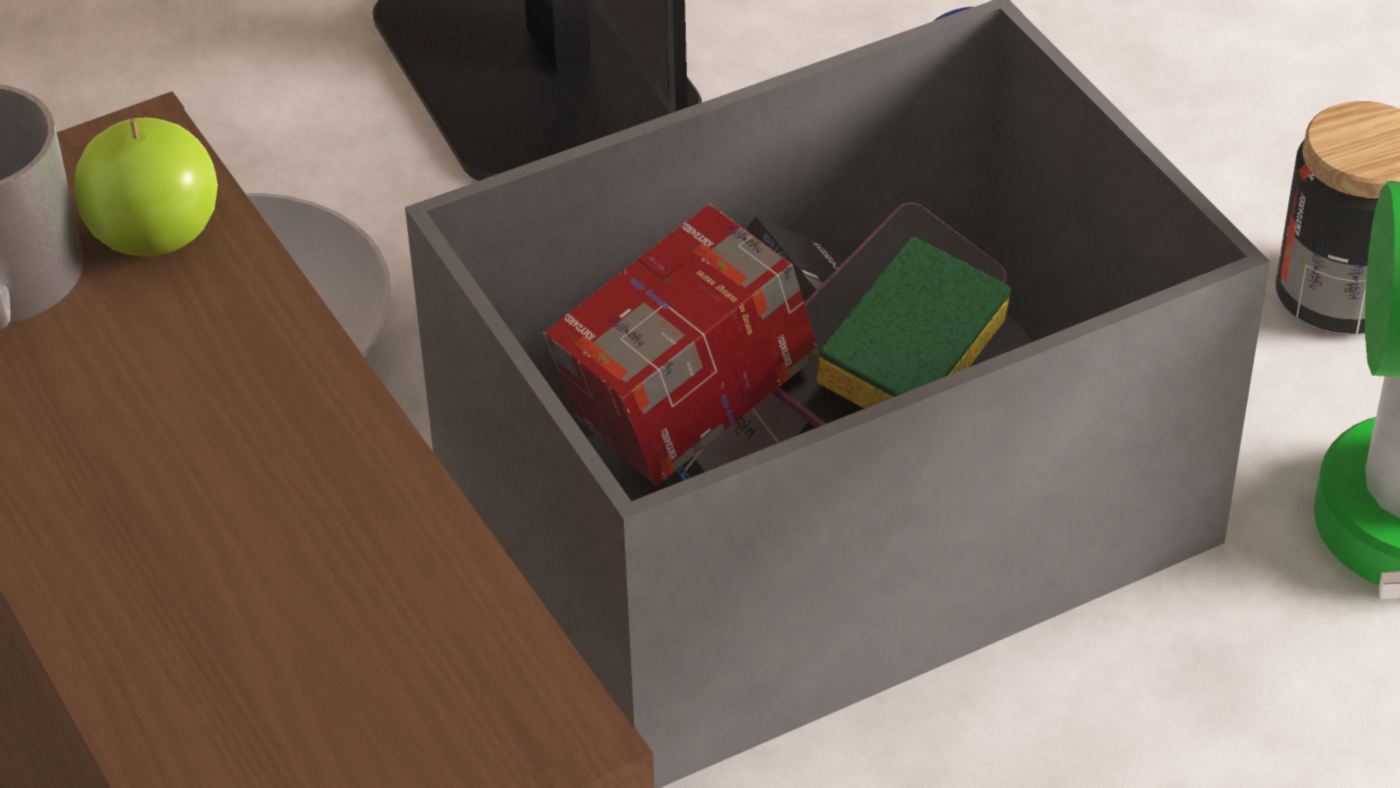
Question: What depth would a depth sensor at the camera report for the jar at 1336,213?
1: 80 cm
2: 176 cm
Answer: 2

Question: Give me the depth of the sponge at 913,326.
1: 157 cm
2: 725 cm
3: 337 cm
4: 73 cm
Answer: 1

Question: Camera distance of point 749,492?
1: 214 cm
2: 146 cm
3: 312 cm
Answer: 2

Question: Tell me the distance between the camera and the box at 683,343.
1: 151 cm
2: 327 cm
3: 1535 cm
4: 709 cm
Answer: 1

Question: distance from point 1227,363 to the sponge at 913,326?
1: 37 cm
2: 8 cm
3: 17 cm
Answer: 3

Question: Compare the depth of point 404,226 and point 846,360; which is closer to the camera?
1: point 404,226
2: point 846,360
Answer: 2

Question: does point 1023,306 sit further than 270 cm away from the lens
1: No
2: Yes
Answer: 1

